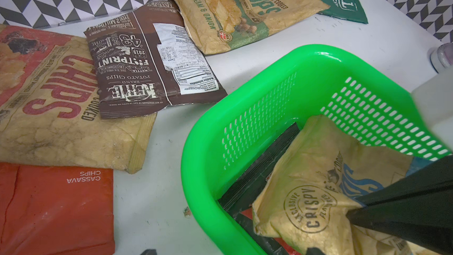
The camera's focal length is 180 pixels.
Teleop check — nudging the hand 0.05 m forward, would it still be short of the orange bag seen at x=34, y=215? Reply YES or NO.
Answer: YES.
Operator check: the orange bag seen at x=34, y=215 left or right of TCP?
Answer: Left.
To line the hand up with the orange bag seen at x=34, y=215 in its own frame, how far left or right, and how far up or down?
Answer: 0.178 m to the left / 0.039 m down.
